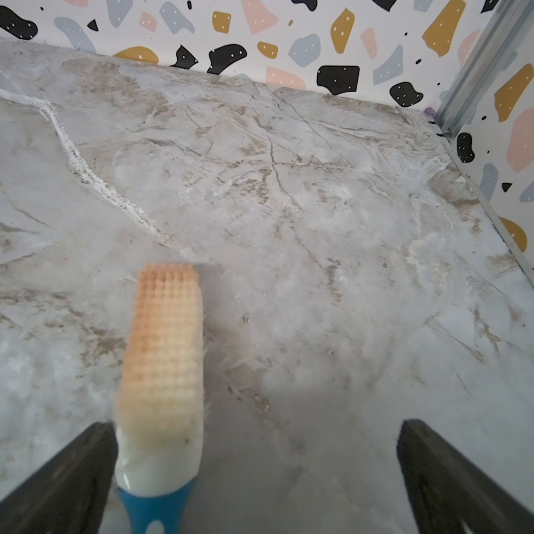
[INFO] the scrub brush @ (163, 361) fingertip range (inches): 2.1
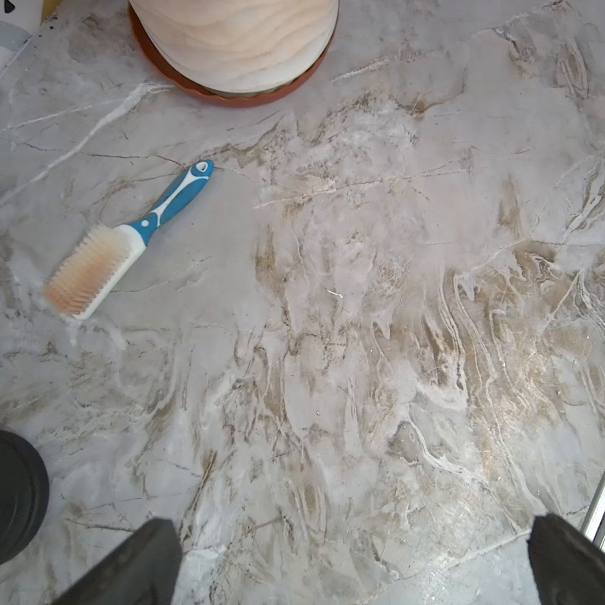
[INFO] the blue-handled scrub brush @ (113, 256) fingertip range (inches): 13.4
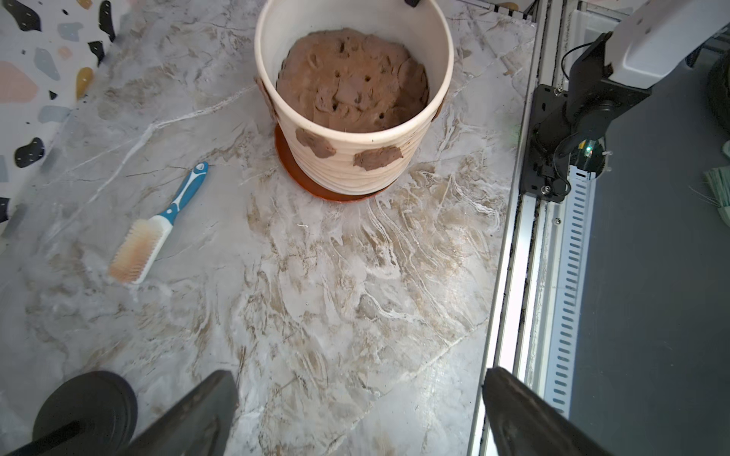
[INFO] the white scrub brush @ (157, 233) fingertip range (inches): 15.4
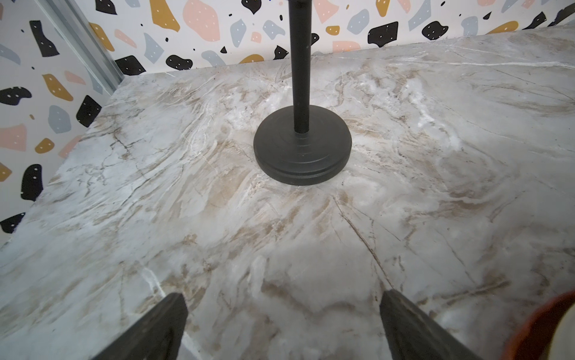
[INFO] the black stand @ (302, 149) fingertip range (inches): 5.8
